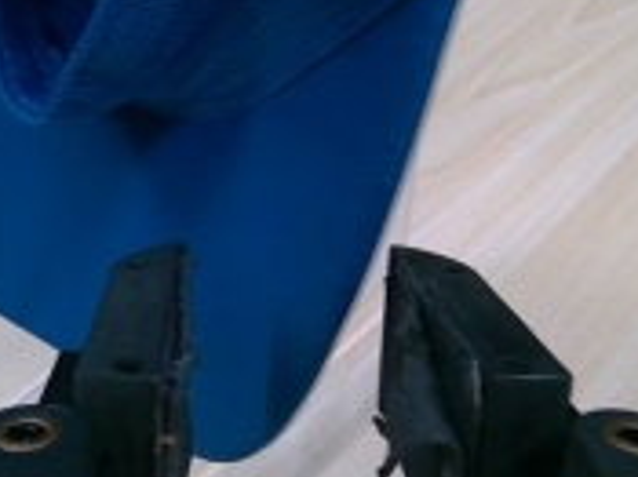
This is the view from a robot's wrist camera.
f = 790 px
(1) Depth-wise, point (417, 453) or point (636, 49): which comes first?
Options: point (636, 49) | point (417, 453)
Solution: point (417, 453)
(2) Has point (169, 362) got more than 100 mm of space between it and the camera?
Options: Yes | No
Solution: No
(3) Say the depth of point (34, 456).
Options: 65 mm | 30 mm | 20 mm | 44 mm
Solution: 65 mm
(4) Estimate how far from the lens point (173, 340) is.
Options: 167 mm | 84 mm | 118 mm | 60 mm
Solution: 84 mm
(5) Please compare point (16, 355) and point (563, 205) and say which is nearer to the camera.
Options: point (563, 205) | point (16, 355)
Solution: point (16, 355)
